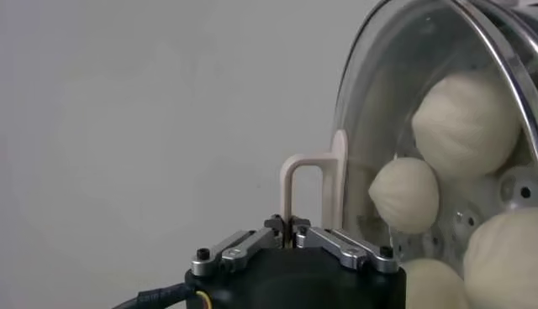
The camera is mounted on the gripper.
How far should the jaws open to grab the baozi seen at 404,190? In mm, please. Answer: 61 mm
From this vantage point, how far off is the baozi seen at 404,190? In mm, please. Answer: 256 mm
